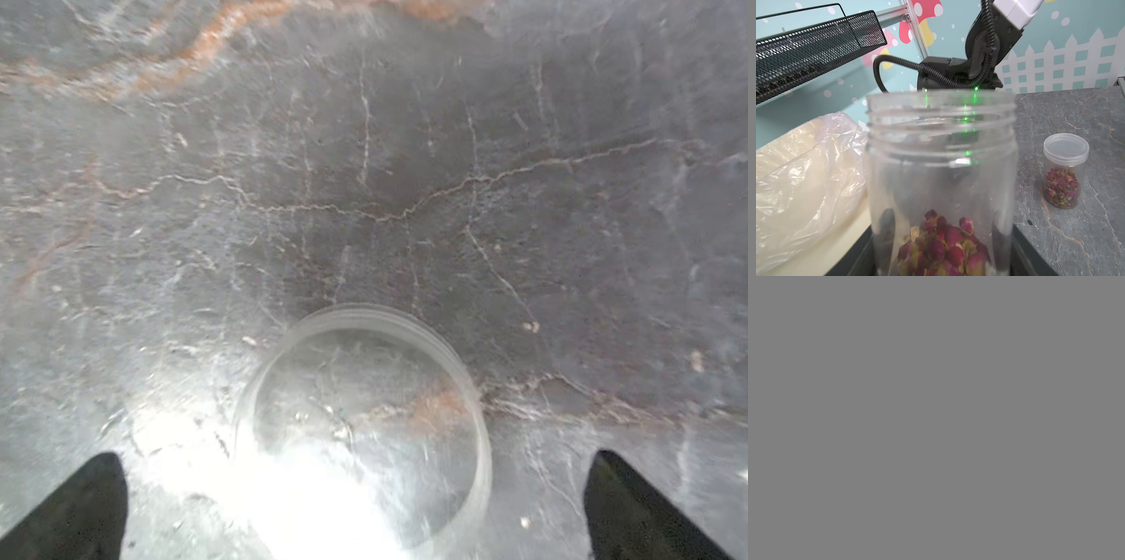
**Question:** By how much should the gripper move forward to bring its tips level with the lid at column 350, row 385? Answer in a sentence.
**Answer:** Depth-wise, along the approach, the lid at column 350, row 385 lies in front of the fingers by 1.7in.

